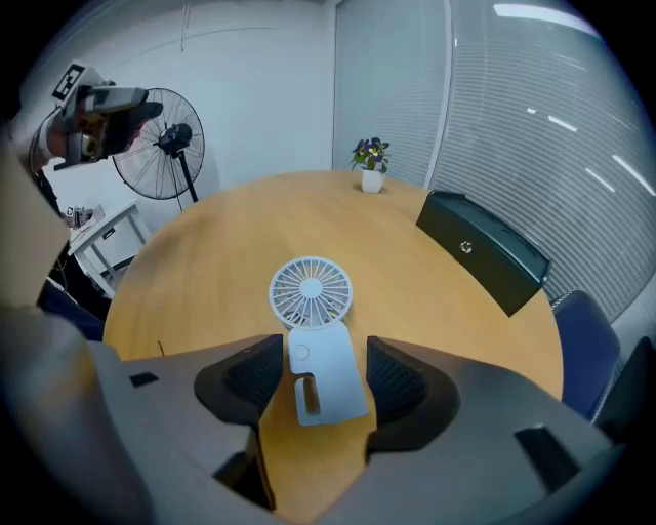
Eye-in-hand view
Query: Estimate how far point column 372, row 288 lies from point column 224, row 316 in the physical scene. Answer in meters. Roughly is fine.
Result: Estimated: 0.17 meters.
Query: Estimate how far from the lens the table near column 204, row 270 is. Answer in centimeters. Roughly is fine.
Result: Close to 19 centimeters.
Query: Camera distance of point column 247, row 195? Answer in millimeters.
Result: The camera is 435 millimeters from point column 247, row 195.
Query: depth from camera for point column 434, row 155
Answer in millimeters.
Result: Its depth is about 612 millimeters.
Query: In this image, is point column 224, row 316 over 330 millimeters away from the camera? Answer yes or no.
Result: no
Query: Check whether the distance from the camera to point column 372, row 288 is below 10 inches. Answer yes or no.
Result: yes
